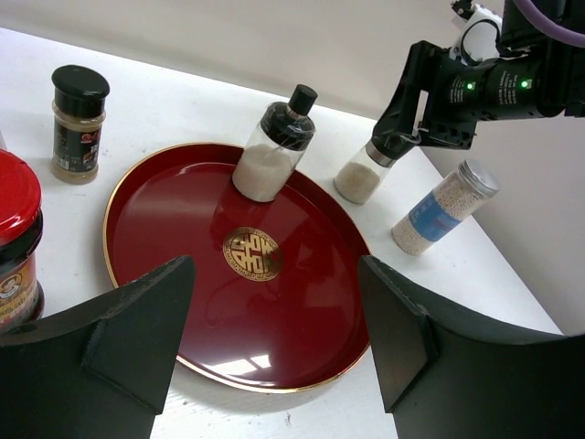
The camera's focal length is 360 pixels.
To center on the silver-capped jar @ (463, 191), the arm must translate right.
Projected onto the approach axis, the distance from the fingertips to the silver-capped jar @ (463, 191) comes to 23.7 cm.
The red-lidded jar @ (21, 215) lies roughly 12.0 cm from the fingertips.
